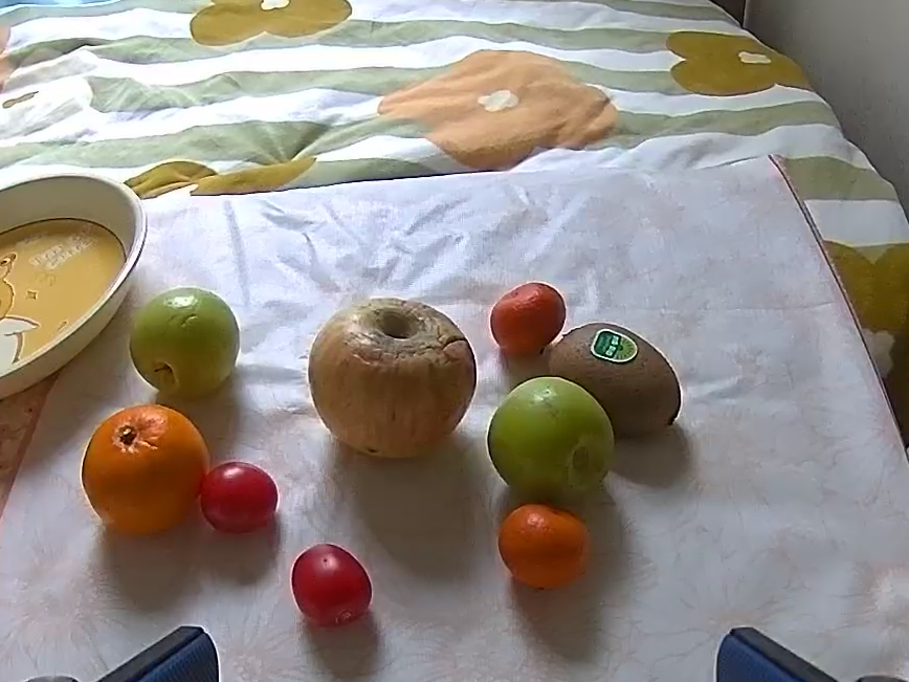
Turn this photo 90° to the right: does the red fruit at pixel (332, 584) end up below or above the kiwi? above
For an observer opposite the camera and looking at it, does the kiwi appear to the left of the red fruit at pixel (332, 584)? yes
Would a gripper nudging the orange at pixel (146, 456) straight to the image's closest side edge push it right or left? left
